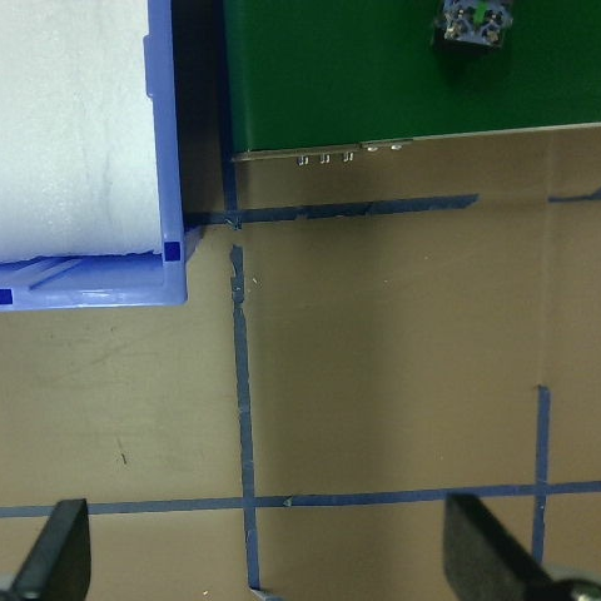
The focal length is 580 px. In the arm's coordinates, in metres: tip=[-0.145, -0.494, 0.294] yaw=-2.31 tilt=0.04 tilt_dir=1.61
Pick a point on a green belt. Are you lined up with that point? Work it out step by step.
Green belt: pixel (351, 74)
Going straight down, the gripper lands at: (244, 322)
Gap right in the image ~ 0.066 m
Gap up in the image ~ 0.167 m
Image right, in the arm's axes = (cos(yaw), sin(yaw)) = (cos(-2.31), sin(-2.31)) = (-0.674, -0.739)
Image up, in the arm's axes = (-sin(yaw), cos(yaw)) = (0.739, -0.674)
Move = gap right * image right + gap up * image up = 0.066 * (-0.674, -0.739) + 0.167 * (0.739, -0.674) = (0.079, -0.161) m
Target = tip + move = (-0.145, -0.494) + (0.079, -0.161) = (-0.066, -0.655) m
Length of the move = sqrt(0.079**2 + (-0.161)**2) = 0.179 m
Lined up (within 0.02 m)? 0.179 >= 0.02, so no
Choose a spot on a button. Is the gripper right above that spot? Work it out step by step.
Button: pixel (471, 21)
Going straight down, the gripper lands at: (244, 322)
Gap right in the image ~ 0.136 m
Gap up in the image ~ 0.195 m
Image right, in the arm's axes = (cos(yaw), sin(yaw)) = (cos(-2.31), sin(-2.31)) = (-0.674, -0.739)
Image up, in the arm's axes = (-sin(yaw), cos(yaw)) = (0.739, -0.674)
Move = gap right * image right + gap up * image up = 0.136 * (-0.674, -0.739) + 0.195 * (0.739, -0.674) = (0.052, -0.232) m
Target = tip + move = (-0.145, -0.494) + (0.052, -0.232) = (-0.093, -0.726) m
Length of the move = sqrt(0.052**2 + (-0.232)**2) = 0.238 m
Lined up (within 0.02 m)? 0.238 >= 0.02, so no
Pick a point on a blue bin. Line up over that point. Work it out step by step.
Blue bin: pixel (1, 297)
Going straight down, the gripper lands at: (244, 322)
Gap right in the image ~ -0.135 m
Gap up in the image ~ 0.041 m
Image right, in the arm's axes = (cos(yaw), sin(yaw)) = (cos(-2.31), sin(-2.31)) = (-0.674, -0.739)
Image up, in the arm's axes = (-sin(yaw), cos(yaw)) = (0.739, -0.674)
Move = gap right * image right + gap up * image up = -0.135 * (-0.674, -0.739) + 0.041 * (0.739, -0.674) = (0.121, 0.072) m
Target = tip + move = (-0.145, -0.494) + (0.121, 0.072) = (-0.024, -0.422) m
Length of the move = sqrt(0.121**2 + 0.072**2) = 0.141 m
Already lined up (within 0.02 m)? 0.141 >= 0.02, so no
